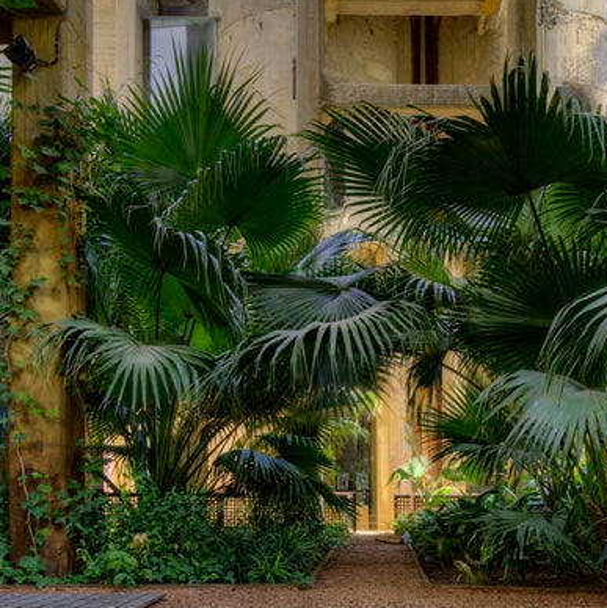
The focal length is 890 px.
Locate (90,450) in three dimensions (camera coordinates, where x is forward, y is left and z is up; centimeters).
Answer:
(461, 108, -74)

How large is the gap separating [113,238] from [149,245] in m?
0.21

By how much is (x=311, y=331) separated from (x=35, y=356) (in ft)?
4.46

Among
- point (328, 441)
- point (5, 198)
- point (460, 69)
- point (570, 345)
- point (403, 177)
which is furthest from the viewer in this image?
point (460, 69)

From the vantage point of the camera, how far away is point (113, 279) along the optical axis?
4790 millimetres

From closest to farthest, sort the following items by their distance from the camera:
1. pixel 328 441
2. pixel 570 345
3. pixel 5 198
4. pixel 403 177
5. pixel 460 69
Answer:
1. pixel 570 345
2. pixel 403 177
3. pixel 5 198
4. pixel 328 441
5. pixel 460 69

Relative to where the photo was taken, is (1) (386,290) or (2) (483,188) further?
(1) (386,290)

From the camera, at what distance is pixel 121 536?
4.41 metres

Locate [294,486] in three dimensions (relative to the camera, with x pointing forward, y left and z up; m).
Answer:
(5.06, 0.05, -1.03)

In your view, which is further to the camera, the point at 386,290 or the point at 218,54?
the point at 218,54

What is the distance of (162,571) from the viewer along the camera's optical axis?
14.1ft

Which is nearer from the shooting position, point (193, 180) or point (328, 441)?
point (193, 180)

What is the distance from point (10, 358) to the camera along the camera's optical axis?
4.50m

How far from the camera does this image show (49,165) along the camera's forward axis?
14.8 feet

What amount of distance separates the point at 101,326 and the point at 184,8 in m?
12.8

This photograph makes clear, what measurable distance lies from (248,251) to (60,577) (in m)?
1.93

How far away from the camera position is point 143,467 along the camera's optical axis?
469 centimetres

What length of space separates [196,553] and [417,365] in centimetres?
148

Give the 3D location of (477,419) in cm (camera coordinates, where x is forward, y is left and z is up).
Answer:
(470, -93, -61)

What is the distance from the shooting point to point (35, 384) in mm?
4455

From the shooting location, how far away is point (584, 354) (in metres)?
3.45

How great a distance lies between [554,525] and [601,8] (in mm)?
9668

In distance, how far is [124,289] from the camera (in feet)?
15.9
